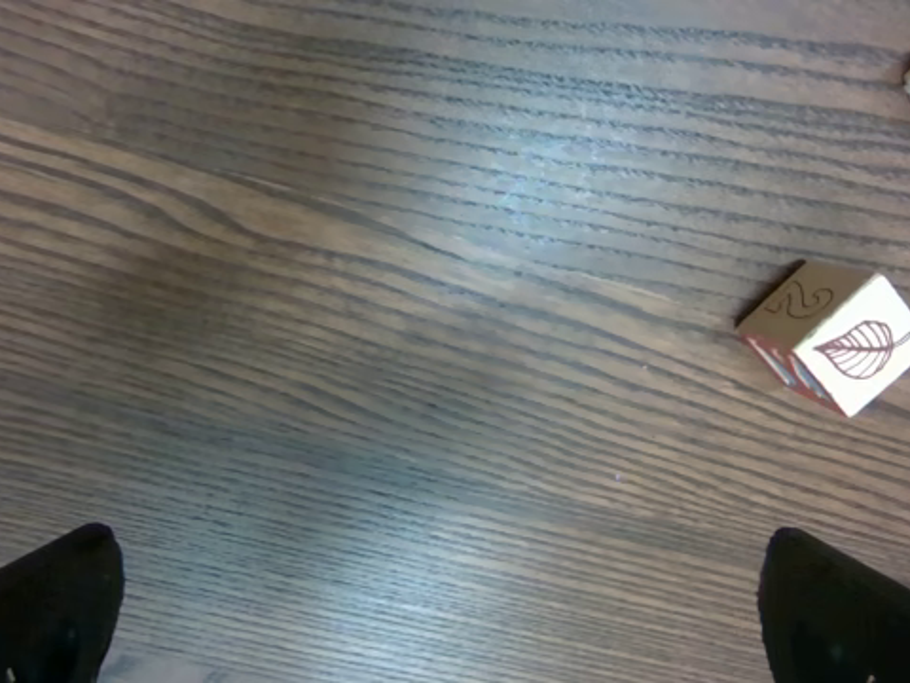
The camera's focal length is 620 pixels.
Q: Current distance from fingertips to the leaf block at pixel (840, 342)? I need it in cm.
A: 13.5 cm
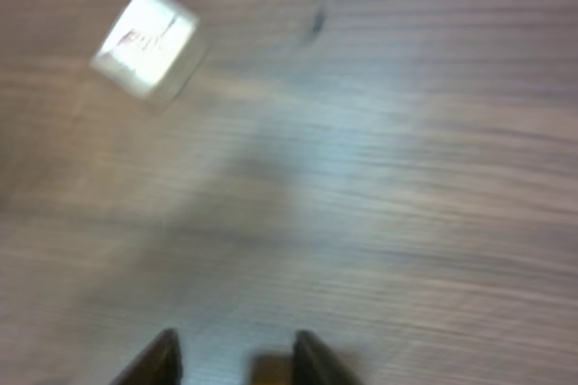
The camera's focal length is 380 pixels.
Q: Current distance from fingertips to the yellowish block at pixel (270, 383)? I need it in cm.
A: 11.0 cm
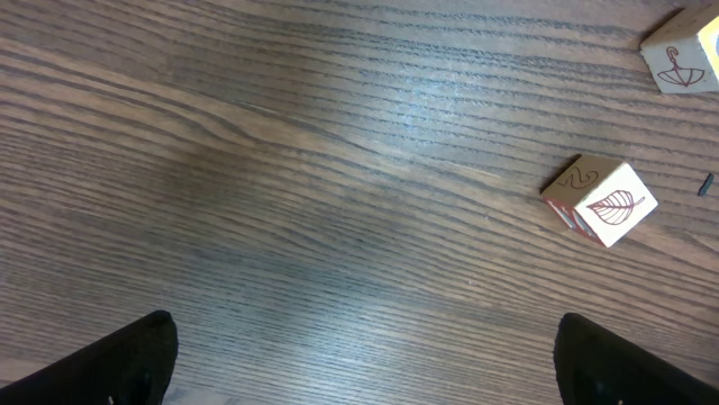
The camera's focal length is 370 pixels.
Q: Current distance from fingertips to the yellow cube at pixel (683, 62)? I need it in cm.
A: 18.8 cm
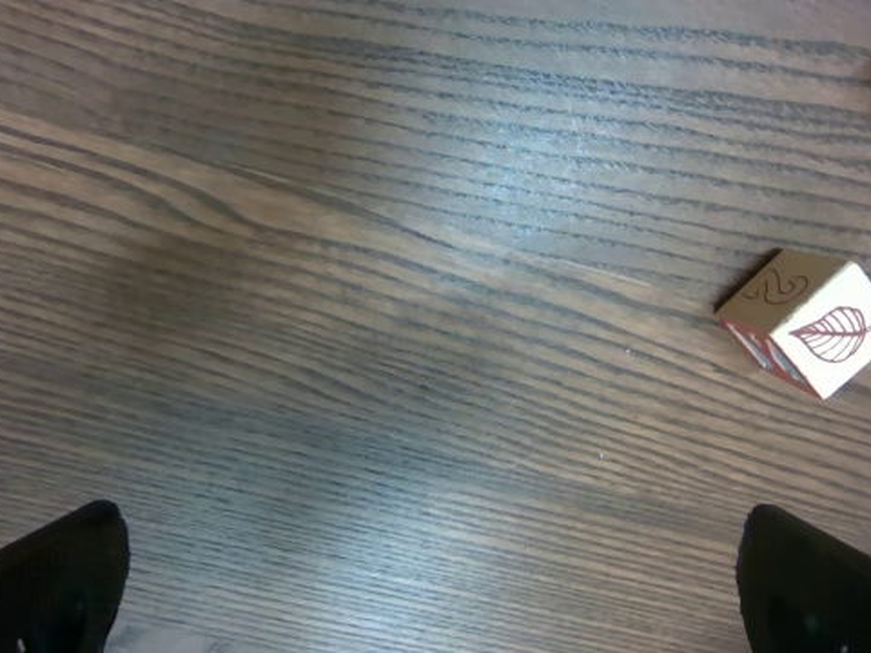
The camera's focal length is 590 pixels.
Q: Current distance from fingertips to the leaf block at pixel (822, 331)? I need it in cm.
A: 13.8 cm
